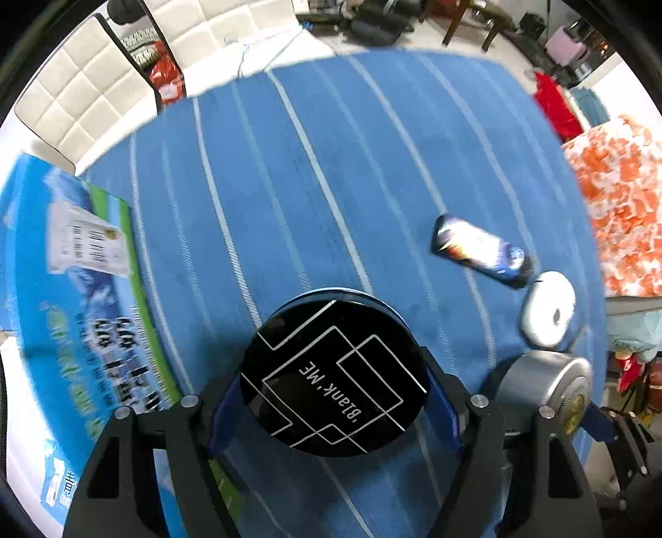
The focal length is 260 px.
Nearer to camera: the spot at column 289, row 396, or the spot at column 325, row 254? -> The spot at column 289, row 396.
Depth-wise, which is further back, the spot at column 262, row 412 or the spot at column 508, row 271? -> The spot at column 508, row 271.
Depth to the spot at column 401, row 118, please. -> 14.9 cm.
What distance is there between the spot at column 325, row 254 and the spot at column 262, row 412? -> 9.1 cm.
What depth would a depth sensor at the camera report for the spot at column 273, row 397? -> 8.6 cm.
